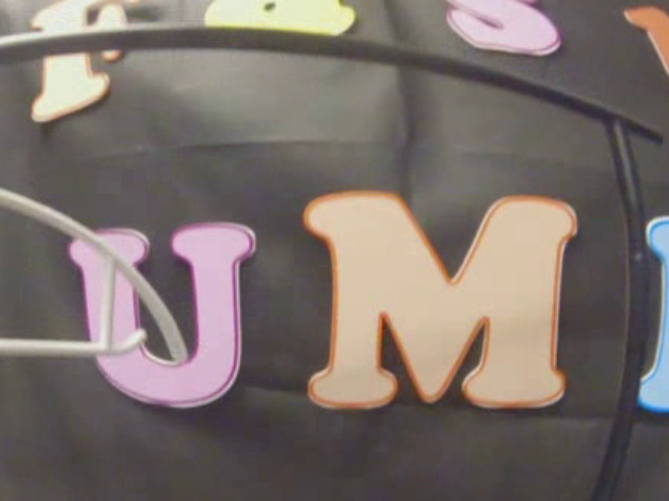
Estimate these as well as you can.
[request] What's the z-distance of point <523, 89> from the camera (m)?
[reply] 0.308
[request] What's the depth of point <266, 434> in this frame (m)?
[reply] 0.596
[request] At what distance from the camera does point <97, 395> appear (m)?
[reply] 0.631
[request] nearer the camera? point <505, 222> or point <56, 17>
[reply] point <505, 222>
[request] Please report the distance between the lens and point <342, 229>. Measure in m.
[reply] 0.607
[request] Taking depth into account, what's the distance between point <97, 395> and point <56, 17> (m)?
[reply] 0.881
[request] Work out how far point <511, 352> is from the camera's viewpoint. Measure in m.
[reply] 0.585
[request] Estimate the real-world distance between point <266, 434> and point <511, 352>. Measure in m.
[reply] 0.344
